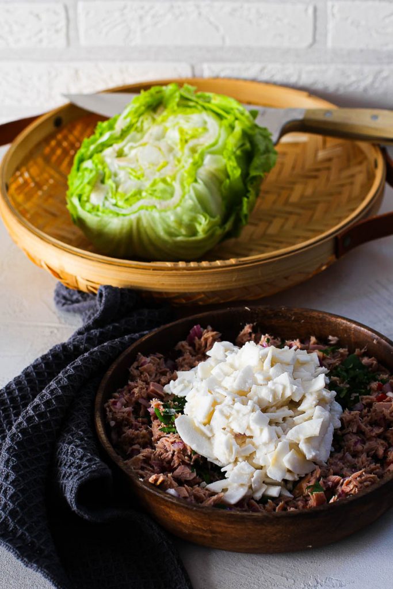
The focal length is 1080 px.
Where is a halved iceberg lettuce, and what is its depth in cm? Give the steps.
Position in the image: (170, 175)
Endpoints: (74, 220), (265, 129)
Span in pixels = sqrt((265 - 74)^2 + (220 - 129)^2) = 212 px
Actual span ≈ 14.9 cm
Distance from the camera = focal length * actual span / span in pixels = 1080 * 14.9 / 212 = 75.9 cm
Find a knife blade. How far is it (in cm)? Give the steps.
Position in the image: (123, 99)
Endpoints: (63, 95), (298, 120)
Span in pixels = sqrt((298 - 63)^2 + (120 - 95)^2) = 236 px
Actual span ≈ 18.7 cm
Distance from the camera = focal length * actual span / span in pixels = 1080 * 18.7 / 236 = 85.6 cm
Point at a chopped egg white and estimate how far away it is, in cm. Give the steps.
Position in the image: (258, 416)
Endpoints: (178, 377), (328, 452)
Span in pixels = sqrt((328 - 178)^2 + (452 - 377)^2) = 168 px
Actual span ≈ 9.3 cm
Distance from the camera = focal length * actual span / span in pixels = 1080 * 9.3 / 168 = 59.8 cm
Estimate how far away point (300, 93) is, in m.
0.897
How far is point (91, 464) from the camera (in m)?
0.581
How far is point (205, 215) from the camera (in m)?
0.746
